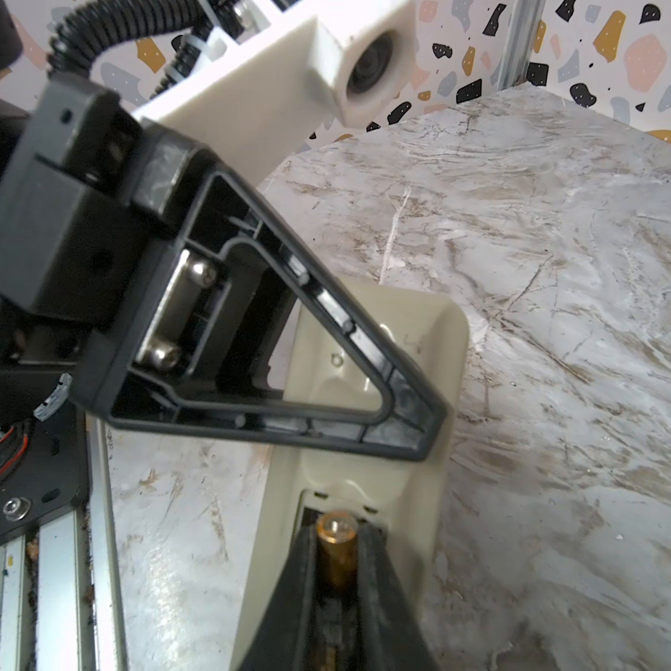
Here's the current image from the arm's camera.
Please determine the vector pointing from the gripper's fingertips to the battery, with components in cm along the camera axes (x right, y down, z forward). (0.1, -0.5, -1.0)
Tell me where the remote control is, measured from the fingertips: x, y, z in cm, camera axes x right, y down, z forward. (2.7, -5.2, 0.7)
